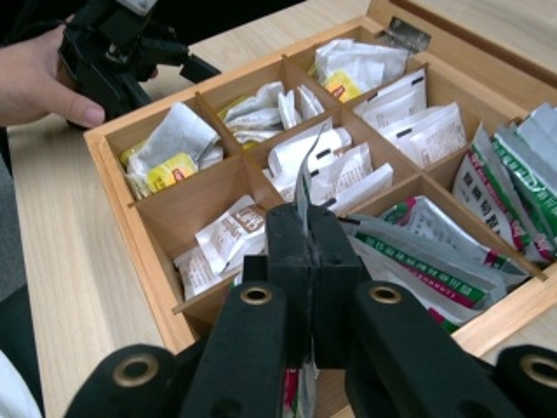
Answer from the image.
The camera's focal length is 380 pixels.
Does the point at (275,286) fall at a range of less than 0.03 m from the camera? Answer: no
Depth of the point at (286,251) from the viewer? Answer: about 0.085 m
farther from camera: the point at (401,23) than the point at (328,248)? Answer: yes
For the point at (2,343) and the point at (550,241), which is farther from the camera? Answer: the point at (2,343)
